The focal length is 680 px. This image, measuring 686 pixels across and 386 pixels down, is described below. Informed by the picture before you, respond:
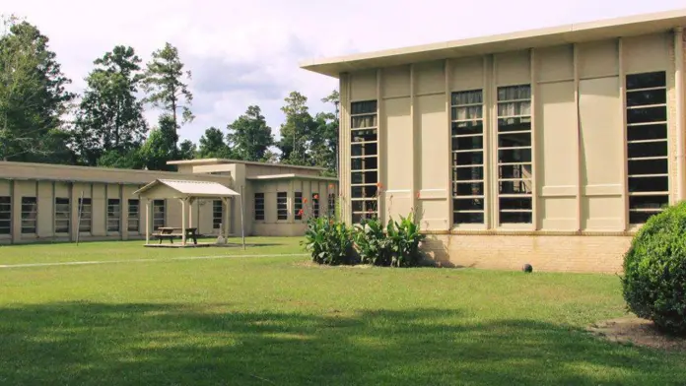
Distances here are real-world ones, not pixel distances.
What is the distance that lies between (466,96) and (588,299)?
7464 millimetres

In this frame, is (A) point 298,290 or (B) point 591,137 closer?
(A) point 298,290

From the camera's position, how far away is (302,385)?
5387mm

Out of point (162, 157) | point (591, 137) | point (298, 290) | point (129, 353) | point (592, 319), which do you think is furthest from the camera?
point (162, 157)

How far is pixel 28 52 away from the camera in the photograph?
5456 centimetres

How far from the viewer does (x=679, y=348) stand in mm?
6777

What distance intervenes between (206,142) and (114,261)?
51.4 m

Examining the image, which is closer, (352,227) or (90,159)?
(352,227)

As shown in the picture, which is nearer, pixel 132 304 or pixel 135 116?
pixel 132 304

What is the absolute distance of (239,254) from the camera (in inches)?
852

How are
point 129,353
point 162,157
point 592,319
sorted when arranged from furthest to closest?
point 162,157
point 592,319
point 129,353

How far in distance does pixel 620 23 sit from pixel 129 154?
5067 cm

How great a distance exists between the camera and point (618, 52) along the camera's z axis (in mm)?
14609

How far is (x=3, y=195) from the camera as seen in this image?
3167 centimetres

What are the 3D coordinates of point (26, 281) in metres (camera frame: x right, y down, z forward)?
(-6.13, 1.71, 13.18)

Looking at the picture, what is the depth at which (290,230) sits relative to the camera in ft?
134

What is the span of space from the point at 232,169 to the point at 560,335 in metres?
36.7

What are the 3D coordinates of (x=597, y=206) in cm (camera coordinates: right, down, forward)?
(547, 29, 1464)

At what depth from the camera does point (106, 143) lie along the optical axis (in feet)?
213

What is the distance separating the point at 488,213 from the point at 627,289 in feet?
27.7

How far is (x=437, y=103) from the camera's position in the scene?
16719 mm

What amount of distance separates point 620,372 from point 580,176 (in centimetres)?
960

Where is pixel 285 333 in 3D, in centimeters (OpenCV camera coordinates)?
(-63, 153, 744)
